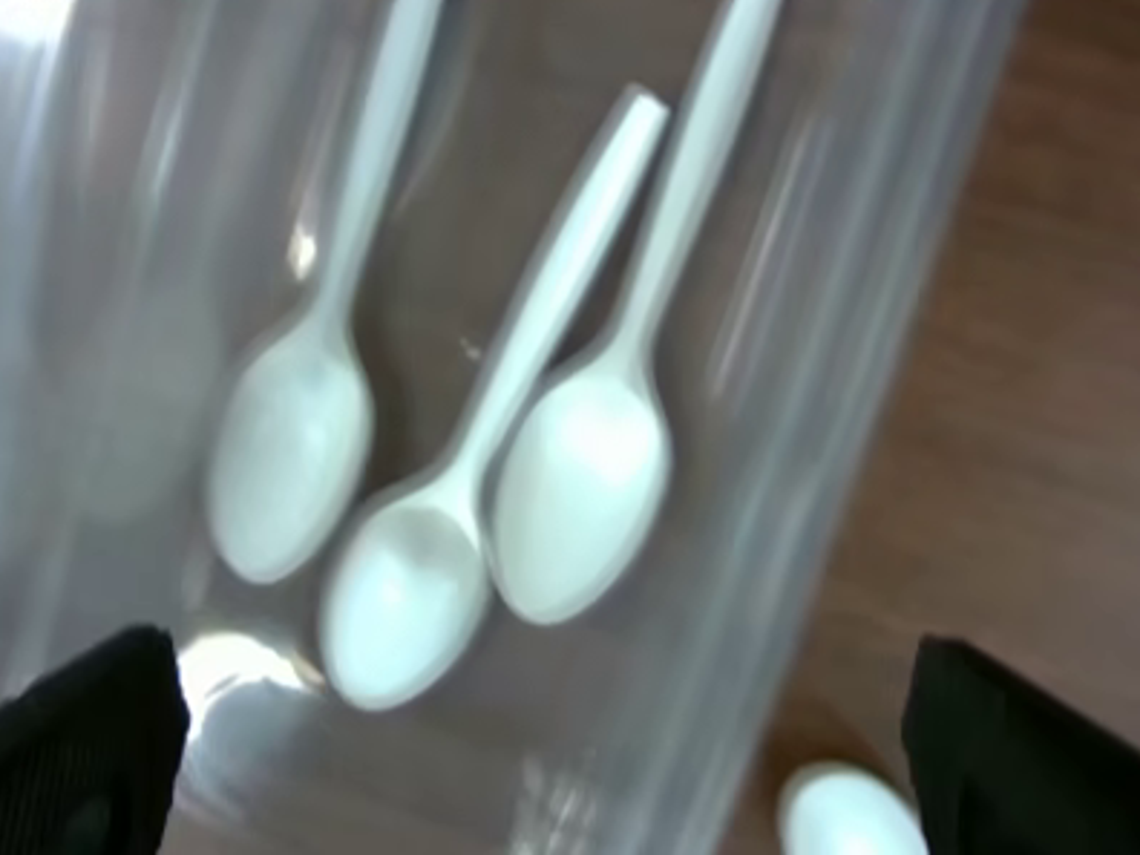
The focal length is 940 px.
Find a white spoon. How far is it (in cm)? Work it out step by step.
Position in the image: (407, 594)
Edges: (353, 704), (655, 99)
Size in pixels = √((655 − 353)² + (704 − 99)²) = 676 px
Actual size ≈ 16.8 cm
Distance from the camera = focal length × actual size / size in pixels = 940 × 16.8 / 676 = 23.4 cm
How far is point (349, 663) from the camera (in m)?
0.23
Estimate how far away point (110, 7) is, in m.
0.24
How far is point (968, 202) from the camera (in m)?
0.23
